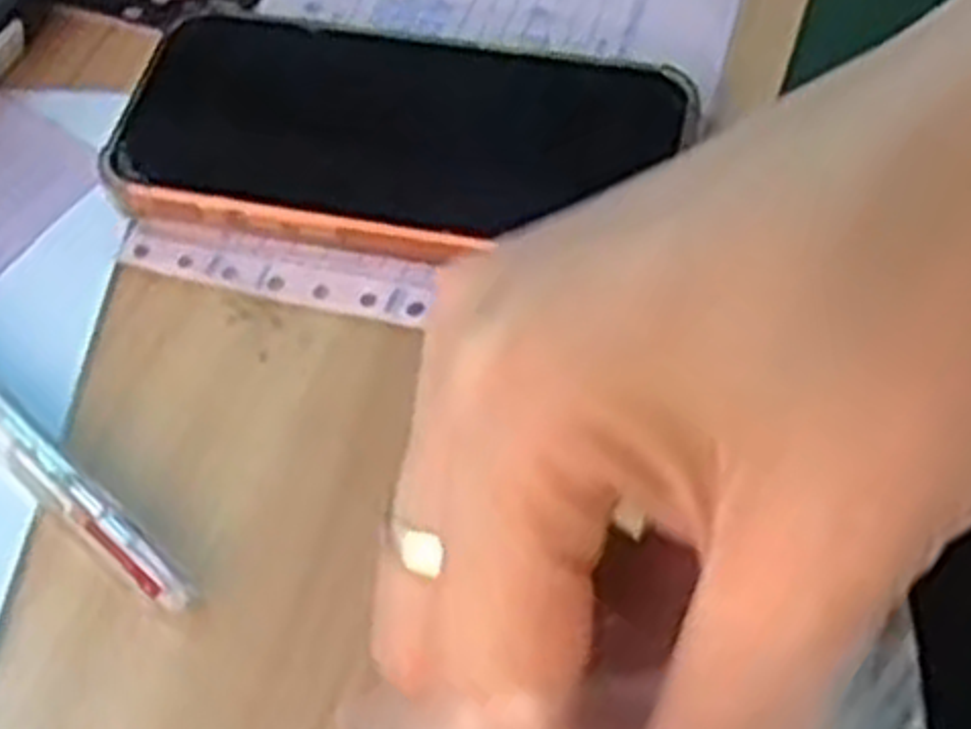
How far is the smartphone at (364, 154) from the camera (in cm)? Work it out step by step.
Edge pixels: (137, 80), (680, 150)
Physical size parallel to the image plane ≈ 14.7 cm
Size in the image = √((680 - 137)² + (150 - 80)²) = 547 px
Focal length ≈ 1460 px
Depth = focal length · physical size / size in the image = 1460 · 14.7 / 547 = 39.2 cm
